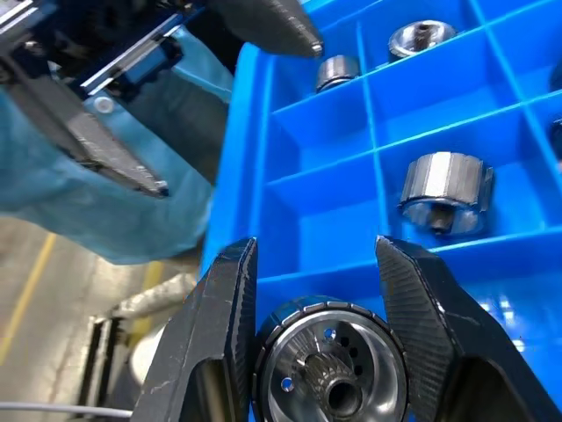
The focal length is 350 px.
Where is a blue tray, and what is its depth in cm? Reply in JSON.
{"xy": [290, 185], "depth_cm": 16.6}
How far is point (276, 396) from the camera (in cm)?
7.6
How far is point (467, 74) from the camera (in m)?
0.16
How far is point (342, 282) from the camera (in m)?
0.13
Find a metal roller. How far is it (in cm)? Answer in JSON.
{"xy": [330, 364], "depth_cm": 7.2}
